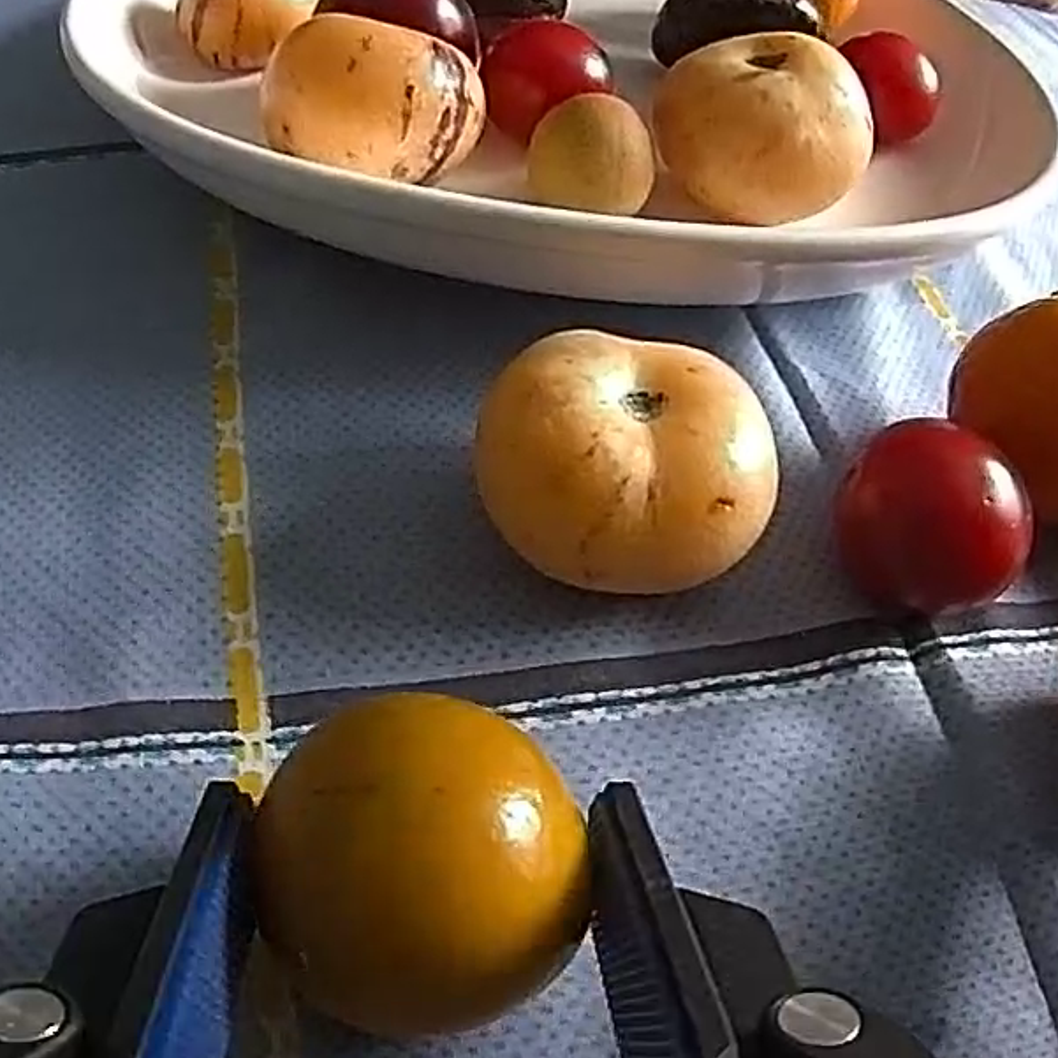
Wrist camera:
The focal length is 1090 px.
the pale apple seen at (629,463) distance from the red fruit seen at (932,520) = 4.9 cm
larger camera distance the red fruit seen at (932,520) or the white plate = The white plate
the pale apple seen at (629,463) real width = 4.5 cm
